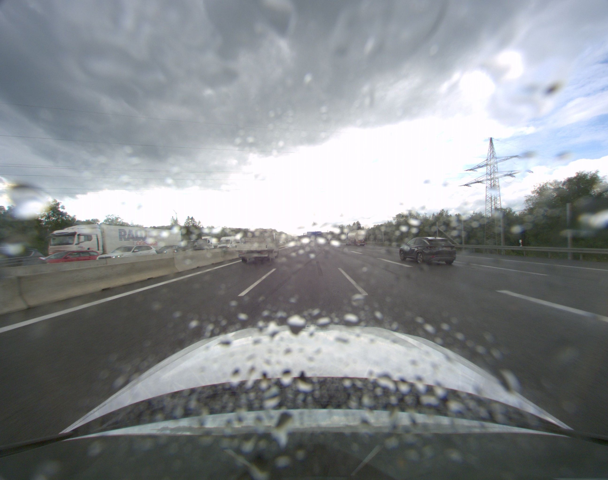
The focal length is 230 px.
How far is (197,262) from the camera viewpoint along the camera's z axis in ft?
45.6

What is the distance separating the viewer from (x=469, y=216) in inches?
2950

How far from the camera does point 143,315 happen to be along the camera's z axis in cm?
487

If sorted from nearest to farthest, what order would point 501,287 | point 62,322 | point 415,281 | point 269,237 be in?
point 62,322 < point 501,287 < point 415,281 < point 269,237

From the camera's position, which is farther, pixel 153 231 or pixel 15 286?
pixel 153 231

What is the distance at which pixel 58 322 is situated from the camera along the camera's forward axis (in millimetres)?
4698

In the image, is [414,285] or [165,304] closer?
[165,304]

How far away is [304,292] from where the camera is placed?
22.3 feet

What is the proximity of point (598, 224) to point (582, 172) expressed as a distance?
7784mm

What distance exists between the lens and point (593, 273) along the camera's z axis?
9.15 meters

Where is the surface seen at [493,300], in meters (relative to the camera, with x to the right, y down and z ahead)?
(4.49, 1.47, 5.52)

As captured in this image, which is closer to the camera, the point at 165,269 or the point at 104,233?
the point at 165,269

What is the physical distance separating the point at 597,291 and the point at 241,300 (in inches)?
375

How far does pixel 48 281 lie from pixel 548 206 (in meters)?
52.8

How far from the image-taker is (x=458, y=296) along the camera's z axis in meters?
5.88

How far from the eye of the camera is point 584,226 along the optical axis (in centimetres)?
3299

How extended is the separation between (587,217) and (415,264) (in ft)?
125

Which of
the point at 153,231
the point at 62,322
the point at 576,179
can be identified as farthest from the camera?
the point at 576,179

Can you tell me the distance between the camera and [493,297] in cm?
571

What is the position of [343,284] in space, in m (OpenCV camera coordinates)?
(1.22, 1.54, 7.79)

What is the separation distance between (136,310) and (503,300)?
8.72 metres

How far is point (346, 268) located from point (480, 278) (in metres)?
5.79

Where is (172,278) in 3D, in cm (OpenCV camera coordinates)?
(-583, 170, 981)
